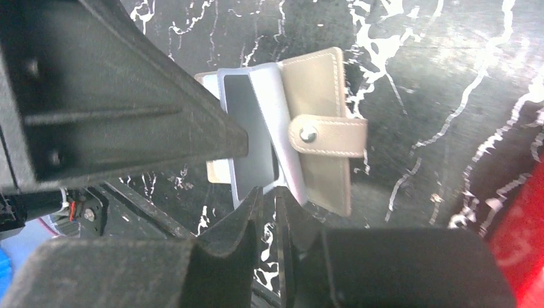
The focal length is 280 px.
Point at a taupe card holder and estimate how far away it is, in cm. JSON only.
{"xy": [327, 136], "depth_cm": 15.2}
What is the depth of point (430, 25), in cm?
17.0
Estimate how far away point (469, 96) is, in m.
0.169
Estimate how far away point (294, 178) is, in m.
0.191
